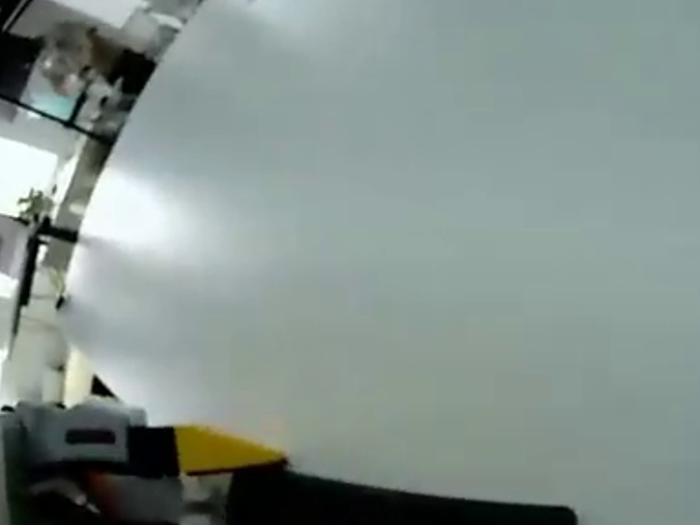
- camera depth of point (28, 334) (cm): 247.7
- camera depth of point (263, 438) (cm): 17.0
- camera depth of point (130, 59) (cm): 203.6
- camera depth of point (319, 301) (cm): 17.7
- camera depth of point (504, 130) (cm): 14.8
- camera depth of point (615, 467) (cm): 8.2
